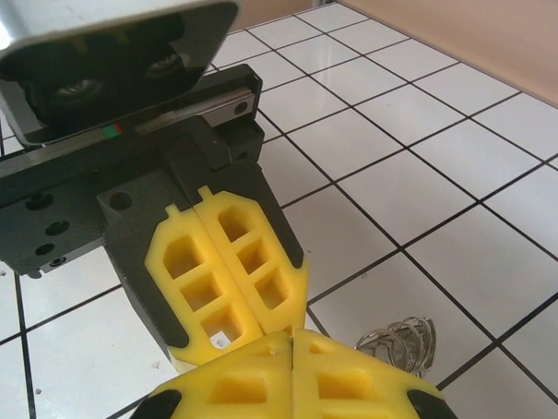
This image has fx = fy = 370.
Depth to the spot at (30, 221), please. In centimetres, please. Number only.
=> 10.3
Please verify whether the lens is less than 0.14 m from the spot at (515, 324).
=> no
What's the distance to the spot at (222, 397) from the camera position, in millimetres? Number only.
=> 71
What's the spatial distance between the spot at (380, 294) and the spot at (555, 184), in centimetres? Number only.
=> 22.5
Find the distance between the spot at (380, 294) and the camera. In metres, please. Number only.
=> 0.287
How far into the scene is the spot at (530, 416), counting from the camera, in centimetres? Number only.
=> 22.3
